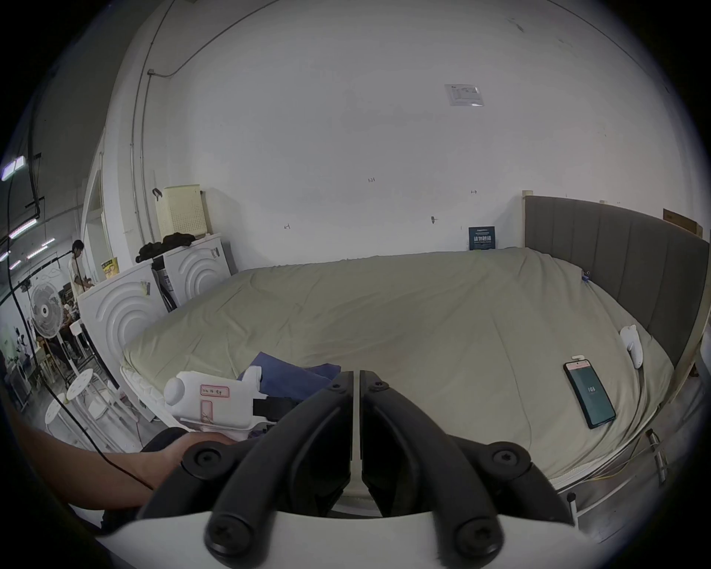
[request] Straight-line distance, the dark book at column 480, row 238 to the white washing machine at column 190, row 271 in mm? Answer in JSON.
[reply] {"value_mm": 1935}
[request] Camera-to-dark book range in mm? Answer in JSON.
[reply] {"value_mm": 1142}
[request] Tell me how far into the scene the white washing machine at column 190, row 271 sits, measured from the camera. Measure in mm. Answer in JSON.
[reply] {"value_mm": 1171}
